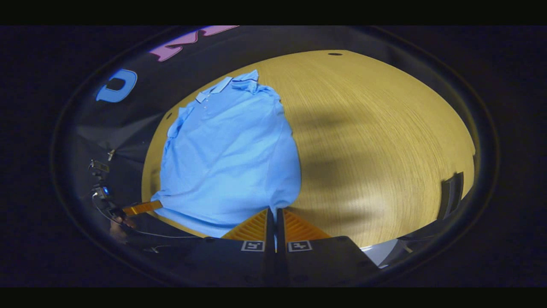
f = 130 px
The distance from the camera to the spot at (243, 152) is 0.207 m.
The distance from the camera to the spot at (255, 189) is 0.178 m.
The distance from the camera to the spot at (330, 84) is 0.205 m.
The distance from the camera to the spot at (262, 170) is 0.185 m.
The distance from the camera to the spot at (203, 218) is 0.184 m.
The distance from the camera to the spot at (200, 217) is 0.186 m.
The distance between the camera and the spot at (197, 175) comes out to 0.226 m.
